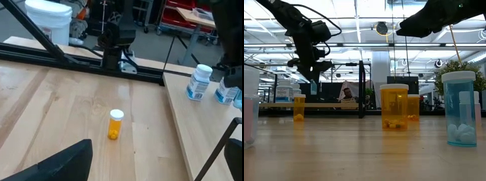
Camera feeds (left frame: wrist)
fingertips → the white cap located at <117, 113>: 27.7 cm
